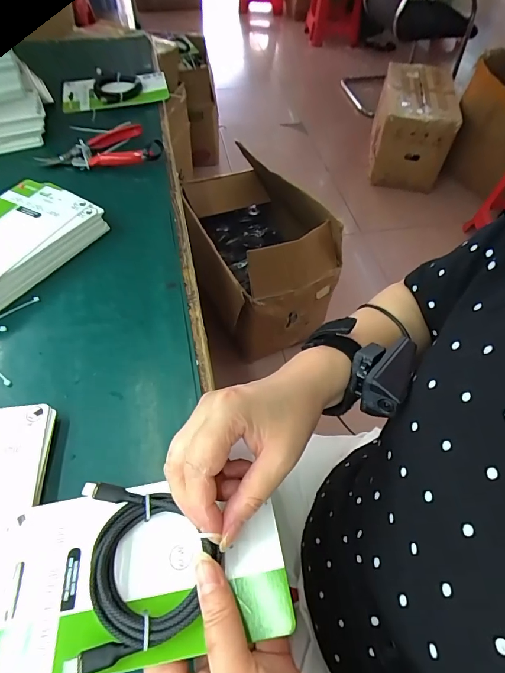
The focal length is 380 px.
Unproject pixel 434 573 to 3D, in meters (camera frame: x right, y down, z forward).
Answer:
(0.095, 0.123, 0.197)

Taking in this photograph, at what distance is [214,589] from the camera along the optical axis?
208 millimetres

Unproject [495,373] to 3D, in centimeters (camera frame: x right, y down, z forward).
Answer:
(13.4, 2.0, 21.0)

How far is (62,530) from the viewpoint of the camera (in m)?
0.255

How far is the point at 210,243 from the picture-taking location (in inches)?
43.64

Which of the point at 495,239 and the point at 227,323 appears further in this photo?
the point at 227,323

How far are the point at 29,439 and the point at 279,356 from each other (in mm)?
1014

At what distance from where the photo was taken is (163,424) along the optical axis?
32.5 centimetres

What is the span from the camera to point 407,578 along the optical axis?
0.216 metres

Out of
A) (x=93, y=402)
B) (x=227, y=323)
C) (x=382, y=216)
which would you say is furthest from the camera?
(x=382, y=216)

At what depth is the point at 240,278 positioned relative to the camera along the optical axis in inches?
48.94

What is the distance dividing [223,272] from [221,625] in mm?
943

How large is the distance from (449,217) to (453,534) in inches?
70.80

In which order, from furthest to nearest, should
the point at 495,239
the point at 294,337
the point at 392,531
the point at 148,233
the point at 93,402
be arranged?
1. the point at 294,337
2. the point at 148,233
3. the point at 93,402
4. the point at 495,239
5. the point at 392,531

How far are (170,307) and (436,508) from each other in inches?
11.35

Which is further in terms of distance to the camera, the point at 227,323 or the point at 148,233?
the point at 227,323

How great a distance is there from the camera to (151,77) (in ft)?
2.171

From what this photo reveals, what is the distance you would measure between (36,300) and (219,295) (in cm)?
72.4

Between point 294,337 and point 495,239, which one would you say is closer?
point 495,239

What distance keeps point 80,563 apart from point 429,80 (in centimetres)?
248.3

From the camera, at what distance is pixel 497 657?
0.527 ft

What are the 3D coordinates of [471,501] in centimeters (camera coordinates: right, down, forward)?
(11.2, 8.4, 19.4)

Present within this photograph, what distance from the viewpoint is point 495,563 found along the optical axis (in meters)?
0.172
